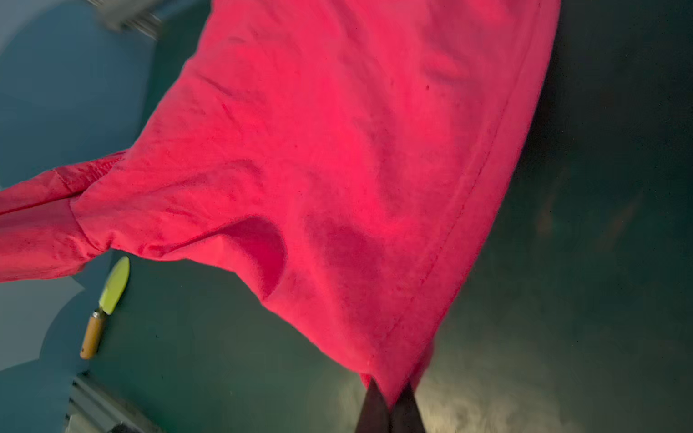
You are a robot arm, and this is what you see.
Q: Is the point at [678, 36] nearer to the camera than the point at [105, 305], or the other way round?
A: The point at [678, 36]
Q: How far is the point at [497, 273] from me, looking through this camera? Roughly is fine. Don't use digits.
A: Twenty-five centimetres
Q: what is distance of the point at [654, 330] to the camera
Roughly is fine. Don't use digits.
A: Nineteen centimetres
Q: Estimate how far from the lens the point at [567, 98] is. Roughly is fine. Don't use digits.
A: Twenty-four centimetres
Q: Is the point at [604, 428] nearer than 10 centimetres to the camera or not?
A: No
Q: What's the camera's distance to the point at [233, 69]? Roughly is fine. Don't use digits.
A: Thirty-three centimetres
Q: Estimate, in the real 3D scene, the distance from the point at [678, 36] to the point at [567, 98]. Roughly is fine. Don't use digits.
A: Eight centimetres
